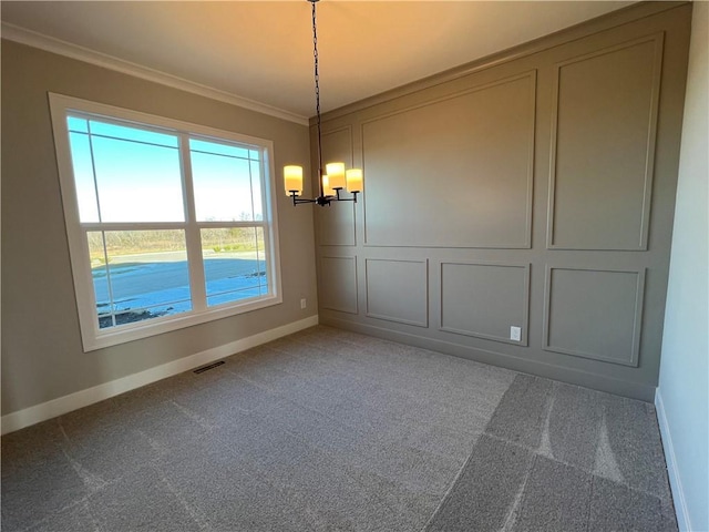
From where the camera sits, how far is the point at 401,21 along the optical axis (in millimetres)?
2162

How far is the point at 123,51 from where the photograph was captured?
239 centimetres

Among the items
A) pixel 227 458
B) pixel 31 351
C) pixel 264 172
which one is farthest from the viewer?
pixel 264 172

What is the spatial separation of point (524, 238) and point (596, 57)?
1370 mm

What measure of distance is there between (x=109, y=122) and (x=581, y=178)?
379 cm

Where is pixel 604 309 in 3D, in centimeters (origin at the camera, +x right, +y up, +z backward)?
(191, -33, -238)

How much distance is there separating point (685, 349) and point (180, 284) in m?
3.70

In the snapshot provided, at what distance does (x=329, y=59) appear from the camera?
2.62m

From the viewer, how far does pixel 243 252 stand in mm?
3584

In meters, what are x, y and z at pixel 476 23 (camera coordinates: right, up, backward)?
(0.87, 1.72, -2.21)

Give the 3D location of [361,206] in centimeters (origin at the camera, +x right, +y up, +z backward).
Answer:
(9, 70, -371)

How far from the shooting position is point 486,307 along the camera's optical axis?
2.96 meters

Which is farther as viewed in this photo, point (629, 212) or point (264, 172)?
point (264, 172)

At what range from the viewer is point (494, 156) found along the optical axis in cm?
275

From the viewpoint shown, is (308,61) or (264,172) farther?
(264,172)

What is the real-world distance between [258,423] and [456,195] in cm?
257

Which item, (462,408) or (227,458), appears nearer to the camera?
(227,458)

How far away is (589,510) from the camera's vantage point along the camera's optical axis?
1464mm

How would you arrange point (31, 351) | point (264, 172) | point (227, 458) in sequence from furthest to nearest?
point (264, 172), point (31, 351), point (227, 458)

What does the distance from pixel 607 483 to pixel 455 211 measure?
2.20m

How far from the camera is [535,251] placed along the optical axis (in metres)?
2.63

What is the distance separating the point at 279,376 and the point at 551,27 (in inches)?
139

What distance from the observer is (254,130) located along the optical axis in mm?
3504
